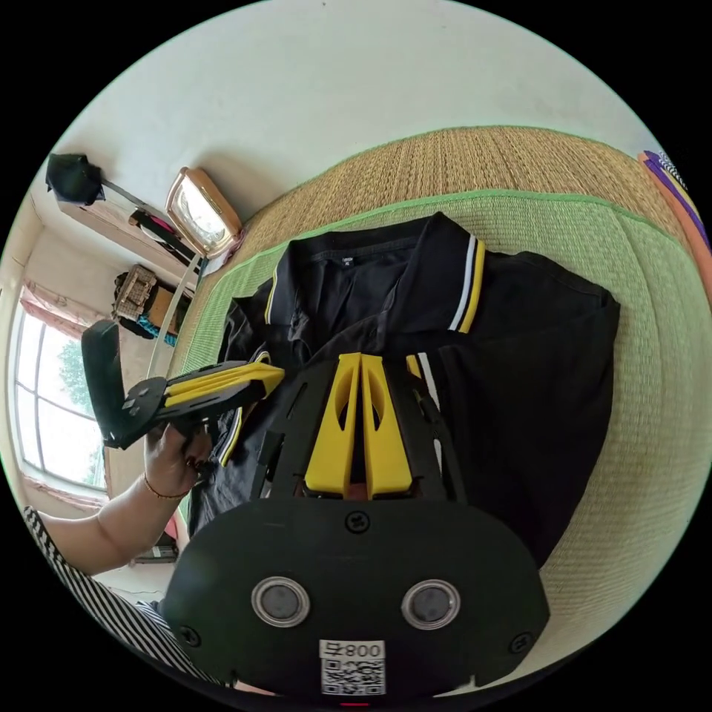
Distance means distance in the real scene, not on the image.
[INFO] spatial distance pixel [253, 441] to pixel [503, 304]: 34cm
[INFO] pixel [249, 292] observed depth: 46cm
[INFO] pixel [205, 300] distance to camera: 71cm
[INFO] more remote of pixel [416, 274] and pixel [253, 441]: Pixel [253, 441]
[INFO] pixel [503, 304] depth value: 16cm
